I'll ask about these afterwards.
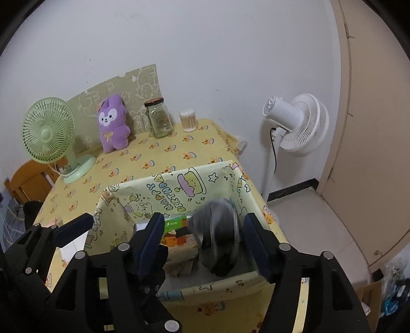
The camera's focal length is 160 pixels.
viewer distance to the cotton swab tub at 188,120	53.2 cm.
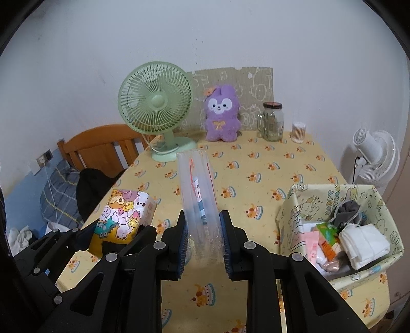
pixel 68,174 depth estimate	84.7 cm.
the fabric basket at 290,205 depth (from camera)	19.5 cm.
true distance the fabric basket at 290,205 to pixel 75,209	98.0 cm.
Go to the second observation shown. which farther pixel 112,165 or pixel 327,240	Pixel 112,165.
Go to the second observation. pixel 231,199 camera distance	34.0 cm.
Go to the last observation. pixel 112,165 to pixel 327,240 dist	106.2 cm.
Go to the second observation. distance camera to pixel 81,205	64.5 cm.
